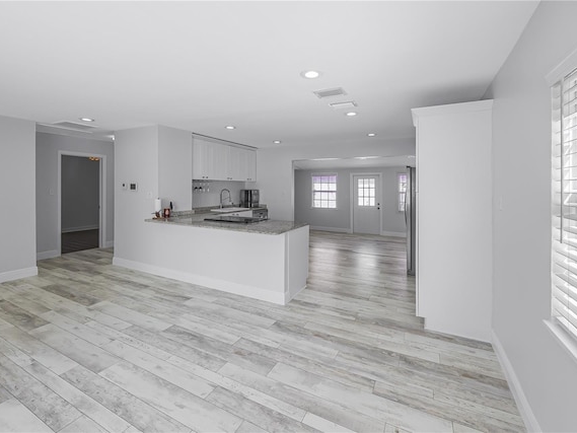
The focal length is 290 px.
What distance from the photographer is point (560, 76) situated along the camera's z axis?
128cm

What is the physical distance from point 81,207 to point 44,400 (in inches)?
342

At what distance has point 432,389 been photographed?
6.49 feet

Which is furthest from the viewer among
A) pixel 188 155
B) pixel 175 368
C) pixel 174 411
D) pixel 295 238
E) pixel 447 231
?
pixel 188 155

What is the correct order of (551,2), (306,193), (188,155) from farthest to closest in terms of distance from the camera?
(306,193)
(188,155)
(551,2)

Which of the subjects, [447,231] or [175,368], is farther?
[447,231]

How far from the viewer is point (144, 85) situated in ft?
9.67

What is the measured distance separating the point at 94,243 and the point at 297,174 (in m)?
6.21

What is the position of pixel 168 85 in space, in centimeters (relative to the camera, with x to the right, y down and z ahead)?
(-117, -129, 294)

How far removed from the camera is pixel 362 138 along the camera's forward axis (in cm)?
575

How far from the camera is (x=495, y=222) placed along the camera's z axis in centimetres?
242

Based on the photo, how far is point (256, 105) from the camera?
11.8 ft

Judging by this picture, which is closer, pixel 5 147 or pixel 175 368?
pixel 175 368

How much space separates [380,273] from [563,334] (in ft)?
11.9

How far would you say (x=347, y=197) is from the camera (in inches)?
377

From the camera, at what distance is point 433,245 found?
278 cm

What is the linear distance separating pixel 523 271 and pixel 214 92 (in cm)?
308

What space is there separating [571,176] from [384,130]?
3.88 metres

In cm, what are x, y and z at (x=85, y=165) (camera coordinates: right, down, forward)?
(-620, -156, 922)

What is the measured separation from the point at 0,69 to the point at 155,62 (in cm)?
140

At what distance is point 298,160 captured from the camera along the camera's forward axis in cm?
672

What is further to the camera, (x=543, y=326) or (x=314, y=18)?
(x=314, y=18)

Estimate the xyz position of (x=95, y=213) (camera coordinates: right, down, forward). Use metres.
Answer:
(-6.03, -0.10, 9.44)
